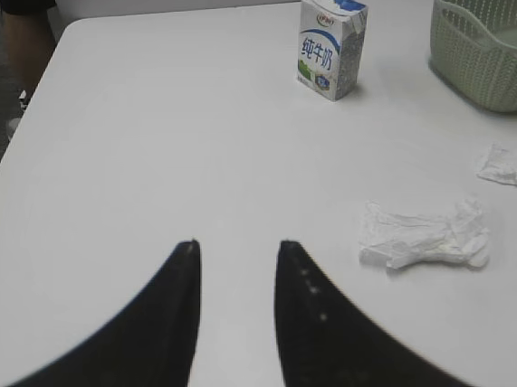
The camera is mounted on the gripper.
1. In this picture, the basket seen at 478,39 is left of the gripper or right?
right
2. Along the gripper frame's vertical axis, how far is the basket seen at 478,39 from where the gripper points?
2.6 cm up
3. Report the distance the basket seen at 478,39 lies ahead of the fingertips along the gripper's heading.
35.8 cm
